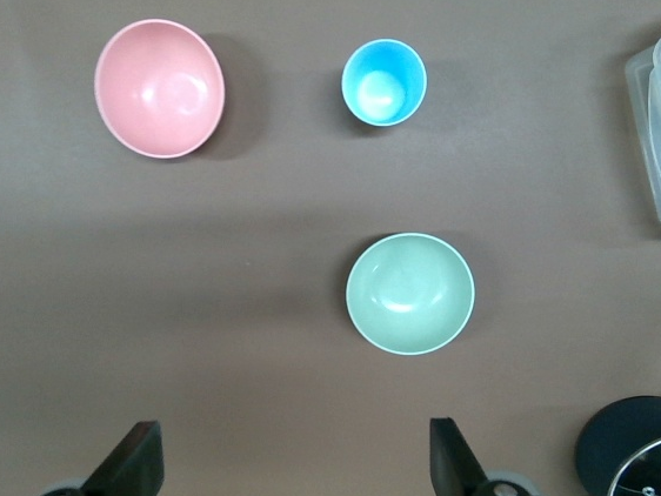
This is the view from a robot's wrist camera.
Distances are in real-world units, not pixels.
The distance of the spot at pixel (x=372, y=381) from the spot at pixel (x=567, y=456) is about 261 mm.
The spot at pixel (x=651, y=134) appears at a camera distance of 459 mm.
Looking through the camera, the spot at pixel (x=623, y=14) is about 463 mm away.
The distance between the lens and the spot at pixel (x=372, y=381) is 557 mm.
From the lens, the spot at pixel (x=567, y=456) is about 557 mm away.
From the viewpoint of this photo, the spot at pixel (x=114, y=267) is 554 mm away.
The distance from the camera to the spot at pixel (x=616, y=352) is 527 mm.
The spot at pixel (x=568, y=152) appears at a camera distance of 491 mm.
